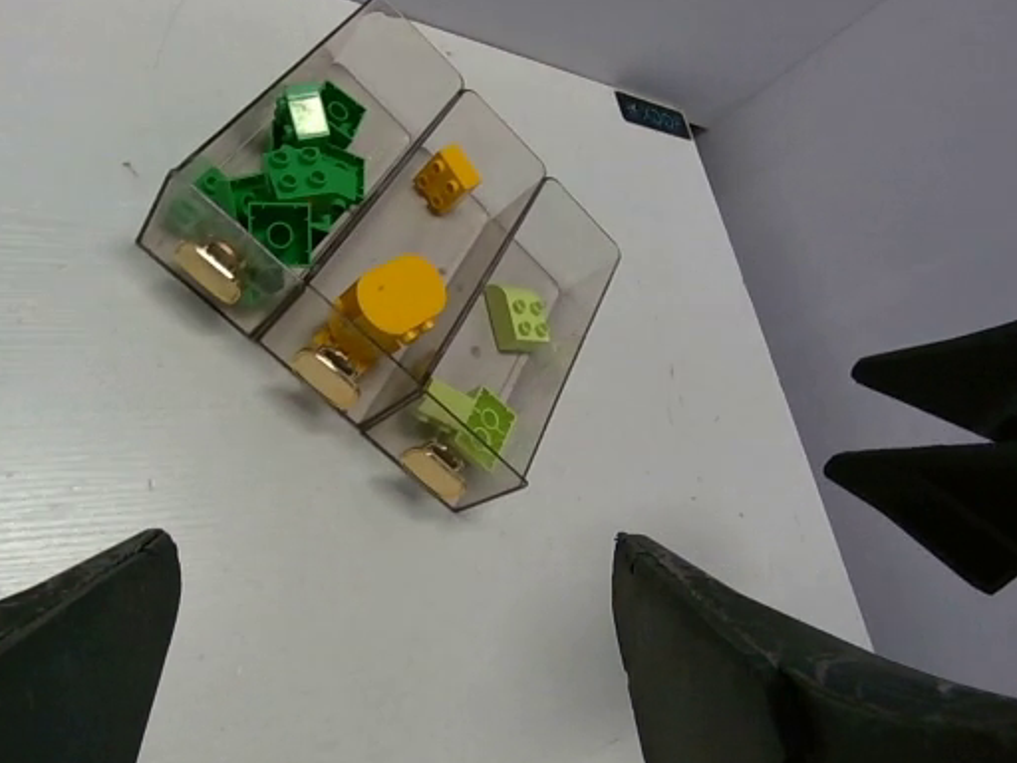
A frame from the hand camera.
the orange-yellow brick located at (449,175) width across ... 3.9 centimetres
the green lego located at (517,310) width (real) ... 3.9 centimetres
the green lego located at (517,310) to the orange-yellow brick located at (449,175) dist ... 10.0 centimetres
